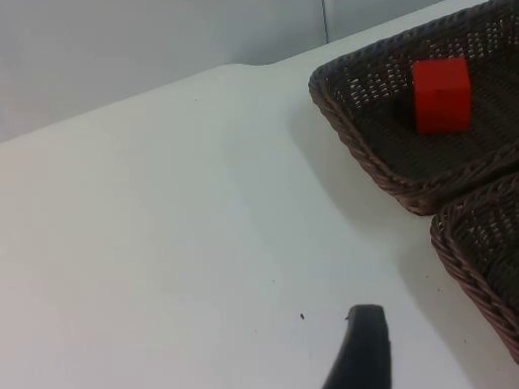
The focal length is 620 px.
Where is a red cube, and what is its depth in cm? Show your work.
Position in the image: (440, 80)
Edges: (439, 60), (445, 131)
Size in pixels = √((445 - 439)² + (131 - 60)²) = 71 px
Actual size ≈ 6.7 cm
Distance = focal length × actual size / size in pixels = 620 × 6.7 / 71 = 58.5 cm
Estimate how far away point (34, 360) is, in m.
0.49
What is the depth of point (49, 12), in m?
0.60
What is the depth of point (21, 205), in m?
0.61
